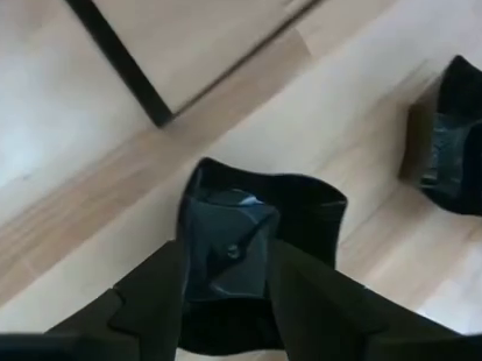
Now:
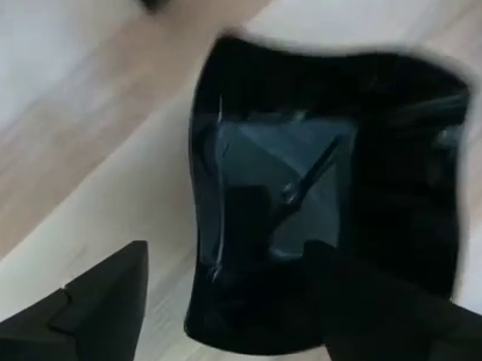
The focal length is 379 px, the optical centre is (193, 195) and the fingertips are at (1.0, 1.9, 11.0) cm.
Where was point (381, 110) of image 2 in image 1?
[295, 205]
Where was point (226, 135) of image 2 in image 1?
[198, 210]
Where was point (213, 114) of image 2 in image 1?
[191, 196]
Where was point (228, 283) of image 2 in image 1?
[188, 310]
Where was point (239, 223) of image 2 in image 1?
[200, 271]
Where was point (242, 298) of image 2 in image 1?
[199, 318]
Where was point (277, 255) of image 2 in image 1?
[222, 292]
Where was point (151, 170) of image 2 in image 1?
[145, 227]
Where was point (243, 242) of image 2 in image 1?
[202, 283]
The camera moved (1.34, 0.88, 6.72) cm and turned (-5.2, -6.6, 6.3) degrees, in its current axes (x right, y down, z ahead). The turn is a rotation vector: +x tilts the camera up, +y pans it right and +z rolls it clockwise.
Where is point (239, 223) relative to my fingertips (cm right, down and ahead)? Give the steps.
Match in image 1: (200, 271)
Lens distortion: small
With the camera's turn undone = (200, 271) rotated by (5.2, 6.6, -6.3) degrees = (250, 233)
Disparity in x = 250 - 239 = 11 px
Pixels from centre = 250 - 193 = 57 px
Depth = (focal length * move right - pixels from centre * move ahead) / disparity = (379 * 1.34 - 57 * 6.72) / 11 = (507.86 - 383.04) / 11 = 124.82 / 11 = 11.3 cm
Right of the camera = (x - centre x) * depth / focal length = (239 - 193) * 11.3 / 379 = 1.4 cm
Down from the camera = (y - centre y) * depth / focal length = (223 - 195) * 11.3 / 379 = 0.8 cm
From the fingertips = (right, down, depth) - fingertips = (1.4, 0.8, 11.3) - (1.0, 1.9, 11.0) = (0.4, -1.1, 0.3) cm
Would the fingertips close on that exact spot? maybe
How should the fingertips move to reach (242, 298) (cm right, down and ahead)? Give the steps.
Match in image 1: (199, 318)
Lens distortion: small
With the camera's turn undone = (199, 318) rotated by (5.2, 6.6, -6.3) degrees = (254, 278)
Disparity in y = 278 - 298 = -20 px
Pixels from centre = 278 - 195 = 83 px
Depth = (focal length * move down - pixels from centre * move ahead) / disparity = (379 * 0.88 - 83 * 6.72) / (-20) = (333.52 - 557.76) / (-20) = -224.24 / (-20) = 11.2 cm
Right of the camera = (x - centre x) * depth / focal length = (242 - 193) * 11.2 / 379 = 1.4 cm
Down from the camera = (y - centre y) * depth / focal length = (298 - 195) * 11.2 / 379 = 3.0 cm
From the fingertips = (right, down, depth) - fingertips = (1.4, 3.0, 11.2) - (1.0, 1.9, 11.0) = (0.4, 1.1, 0.2) cm
Would the fingertips close on that exact spot? maybe
